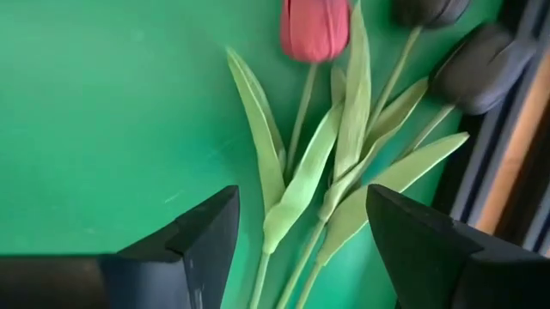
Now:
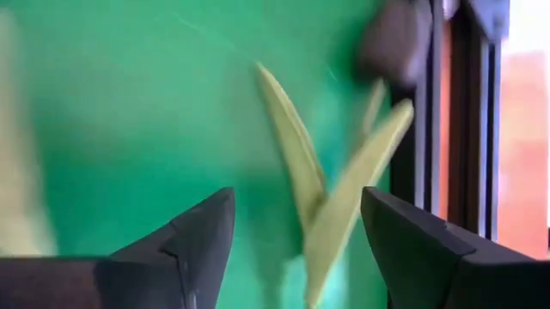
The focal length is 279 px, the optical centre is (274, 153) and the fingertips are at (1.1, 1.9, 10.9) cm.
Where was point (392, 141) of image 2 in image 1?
[438, 162]
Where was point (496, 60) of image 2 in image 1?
out of view
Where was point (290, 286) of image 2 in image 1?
[308, 246]
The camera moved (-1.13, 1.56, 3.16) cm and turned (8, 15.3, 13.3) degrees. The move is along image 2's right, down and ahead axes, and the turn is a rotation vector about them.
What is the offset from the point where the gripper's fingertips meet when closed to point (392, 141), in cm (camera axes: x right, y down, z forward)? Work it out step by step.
In image 1: (438, 162)
Lens distortion: small
Without the rotation = (438, 162) rotated by (-8, -15.3, -13.3) degrees = (353, 172)
Parallax in x = 353 - 392 = -39 px
Pixels from centre = 353 - 274 = 79 px
Depth = (focal length · move right - pixels from centre · move ahead) / parallax = (279 · (-1.13) - 79 · 3.16) / (-39) = (-315.27 - 249.64) / (-39) = -564.91 / (-39) = 14.5 cm
Right of the camera = (x - centre x) · depth / focal length = (392 - 274) · 14.5 / 279 = 6.1 cm
Down from the camera = (y - centre y) · depth / focal length = (141 - 153) · 14.5 / 279 = -0.6 cm
From the fingertips = (right, down, depth) - fingertips = (6.1, -0.6, 14.5) - (1.1, 1.9, 10.9) = (5.0, -2.5, 3.6) cm
Between the fingers? no
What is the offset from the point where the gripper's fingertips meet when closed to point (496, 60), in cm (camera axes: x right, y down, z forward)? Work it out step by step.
In image 1: out of view, so can't triangulate
Estimated depth ≈ 18.1 cm
Right of the camera ≈ 14.6 cm
Down from the camera ≈ -6.1 cm
From the fingertips = (right, down, depth) - fingertips = (14.6, -6.1, 18.1) - (1.1, 1.9, 10.9) = (13.5, -8.0, 7.2) cm
Between the fingers? no
